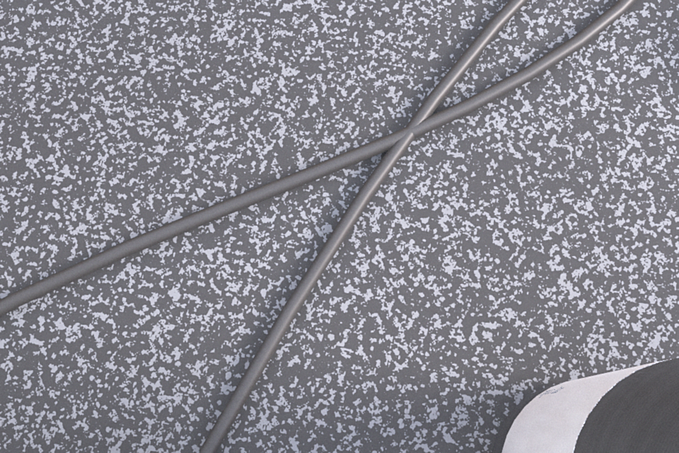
1. what depth is point (375, 176) at
In centimetres, please.
24 centimetres.
2. Tell me the distance from the viewpoint to point (225, 434). In centimetres, please.
22 centimetres.
3. I'm wondering how far point (225, 429) is from point (586, 373). In centimetres, please.
10 centimetres.
4. what is distance between point (225, 434) and point (290, 201)
In centimetres, please.
7 centimetres.
5. Report the point-to-point distance between point (336, 156) and point (612, 357). In centimetres, please.
10 centimetres.
6. Tell me the distance from the camera to point (586, 373). In centimetres, please.
23 centimetres.
7. How far is point (290, 201) from where the picture was taken in centimetres?
24 centimetres.
